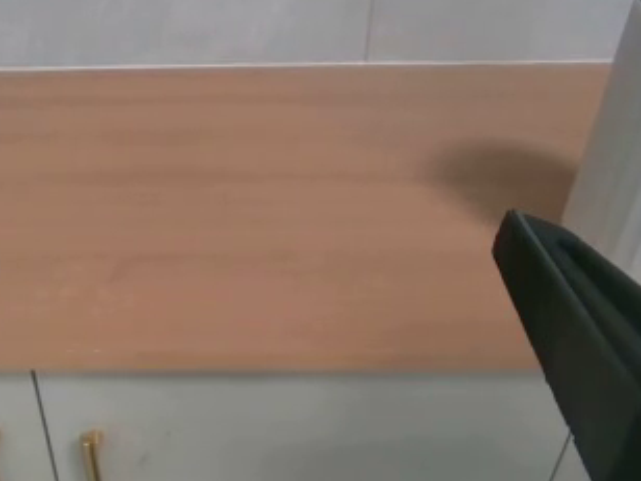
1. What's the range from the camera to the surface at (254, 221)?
57 centimeters.
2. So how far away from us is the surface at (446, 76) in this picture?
93 centimeters.
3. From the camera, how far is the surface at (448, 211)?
61 centimeters.
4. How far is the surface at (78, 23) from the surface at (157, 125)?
25 centimeters.
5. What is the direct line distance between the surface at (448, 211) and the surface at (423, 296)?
13 centimeters.
